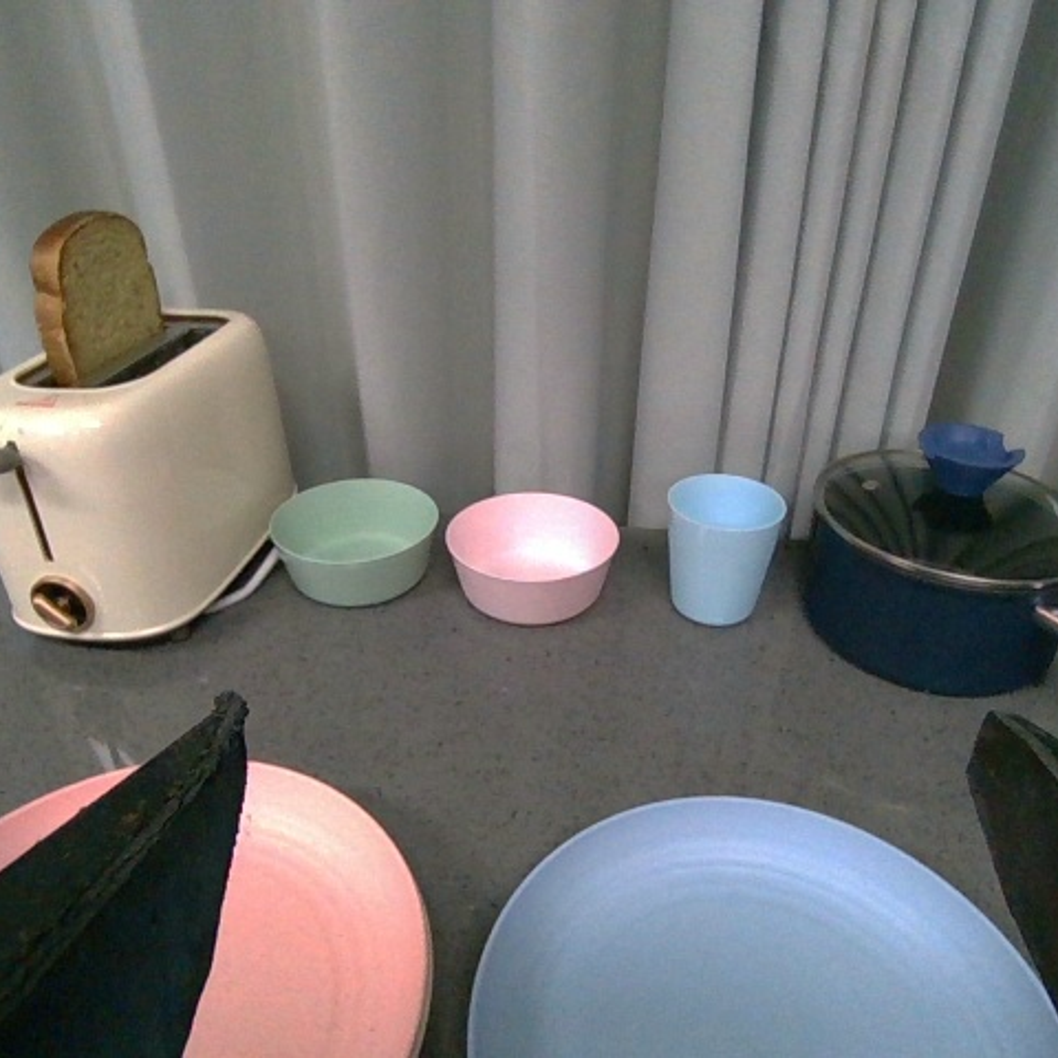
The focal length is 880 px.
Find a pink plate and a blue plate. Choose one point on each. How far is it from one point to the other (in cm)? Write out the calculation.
Pink plate: at (320, 904), depth: about 38.0 cm
Blue plate: at (770, 946), depth: about 37.6 cm
Difference across the image: about 19.5 cm
Depth difference = 38.0 - 37.6 = 0.4 cm
Distance = sqrt(difference across the image^2 + depth difference^2) = sqrt(19.5^2 + 0.4^2) = 19.5 cm
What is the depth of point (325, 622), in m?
0.578
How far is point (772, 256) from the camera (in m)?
0.558
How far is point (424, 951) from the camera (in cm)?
34.3
